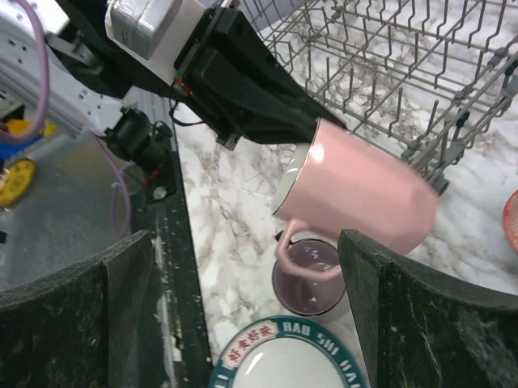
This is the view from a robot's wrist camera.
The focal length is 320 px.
With pixel x growing to the right, is the pink mug at column 341, row 183's x-coordinate smaller or larger than the gripper's in the camera image?
larger
Suppose a cable pulls the mauve mug at column 308, row 301 and the pink mug at column 341, row 183 toward the lens at the same speed. Does the mauve mug at column 308, row 301 arrive first?
no
If a depth map placed the mauve mug at column 308, row 301 at the distance where the pink mug at column 341, row 183 really is, would the mapped distance for the mauve mug at column 308, row 301 be too low or too high?
too low
Picture a shutter sliding up over the image from the bottom. Which gets covered first: the pink mug at column 341, row 183 or the mauve mug at column 308, row 301?
the mauve mug
